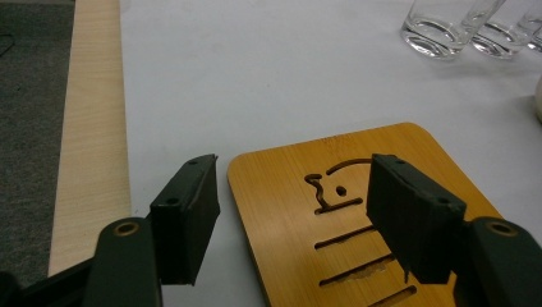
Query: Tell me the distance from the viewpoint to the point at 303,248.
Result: Approximately 12.6 cm
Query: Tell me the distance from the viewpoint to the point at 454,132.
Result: Approximately 21.1 cm
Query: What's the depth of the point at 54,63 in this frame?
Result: Approximately 110.2 cm
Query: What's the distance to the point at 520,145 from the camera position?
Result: Approximately 21.6 cm
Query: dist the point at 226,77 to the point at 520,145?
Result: Approximately 23.5 cm
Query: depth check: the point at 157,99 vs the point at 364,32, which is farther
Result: The point at 364,32
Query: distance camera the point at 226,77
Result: Approximately 20.4 cm
